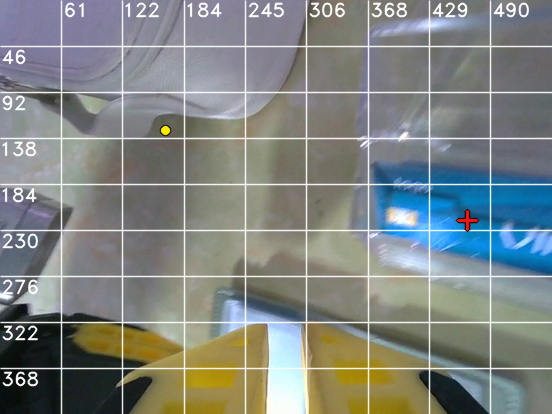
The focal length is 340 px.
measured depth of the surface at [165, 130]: 254 millimeters
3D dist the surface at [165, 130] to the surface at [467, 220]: 215 millimeters
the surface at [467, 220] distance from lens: 113 millimeters
